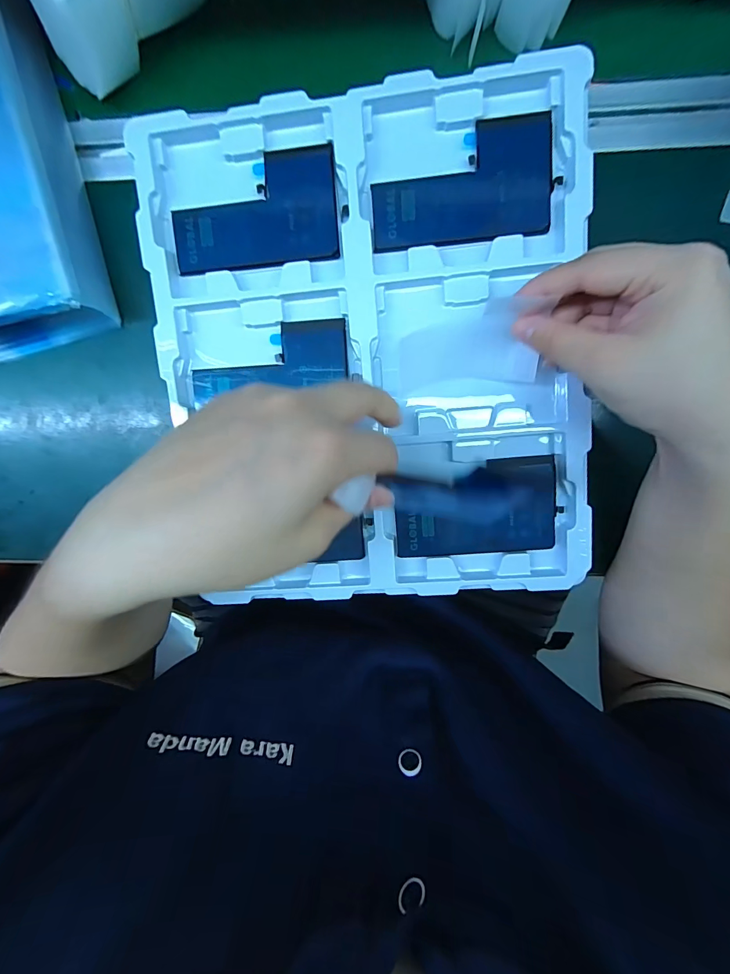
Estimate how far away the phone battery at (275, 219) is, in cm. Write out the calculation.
Opposite edges: (171, 223), (337, 203)
Actual span ≈ 10.7 cm
Span in the image = sqrt((337 - 171)^2 + (223 - 203)^2) = 167 px
Focal length ≈ 380 px
Depth = focal length * actual span / span in the image = 380 * 10.7 / 167 = 24.3 cm
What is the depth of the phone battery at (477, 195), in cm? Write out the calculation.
Opposite edges: (370, 195), (552, 172)
Actual span ≈ 11.2 cm
Span in the image = sqrt((552 - 370)^2 + (195 - 172)^2) = 183 px
Depth = focal length * actual span / span in the image = 380 * 11.2 / 183 = 23.3 cm
